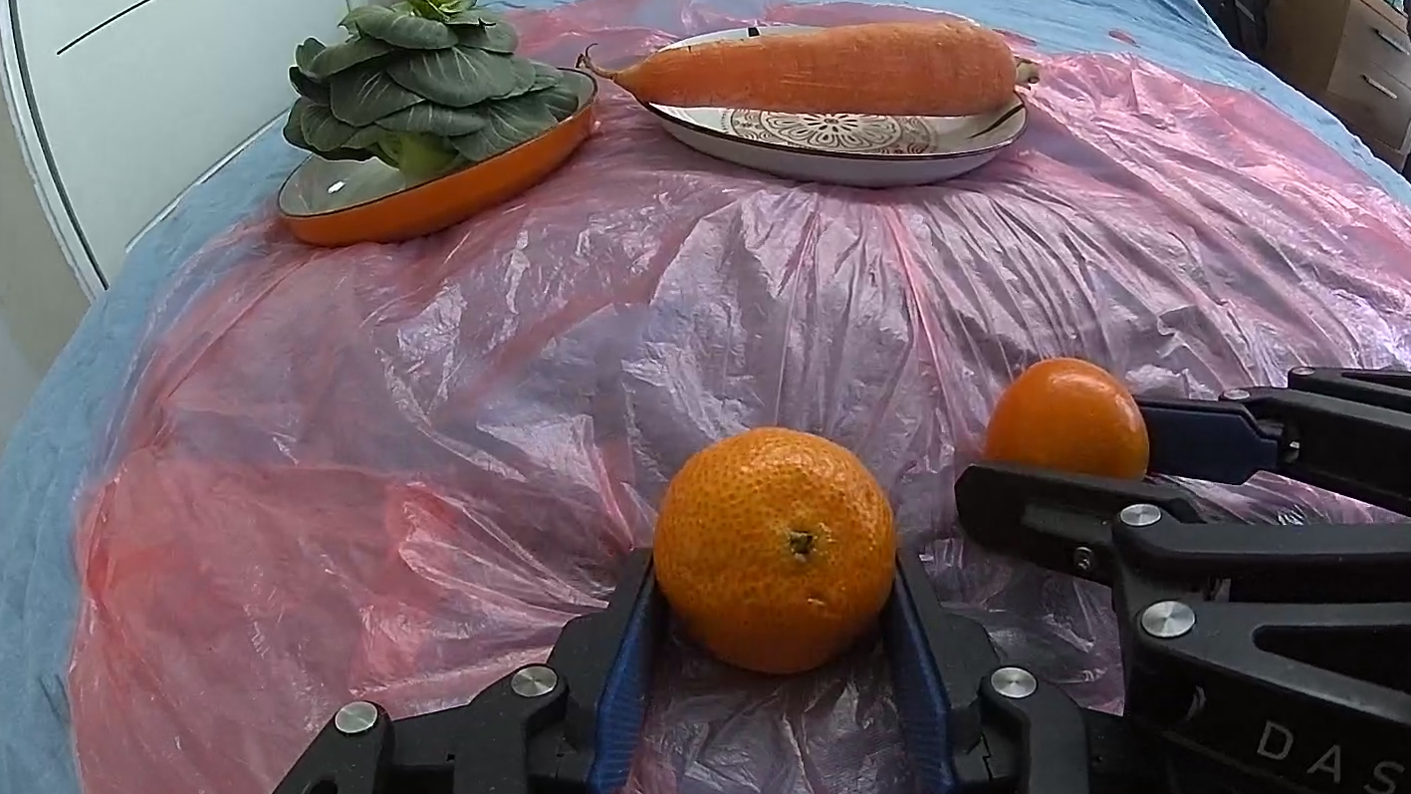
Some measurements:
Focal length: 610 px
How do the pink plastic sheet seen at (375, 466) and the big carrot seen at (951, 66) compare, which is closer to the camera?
The pink plastic sheet is the nearer one.
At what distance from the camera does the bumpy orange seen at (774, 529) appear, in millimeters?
I'd say 92 mm.
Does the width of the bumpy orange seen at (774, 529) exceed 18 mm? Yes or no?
yes
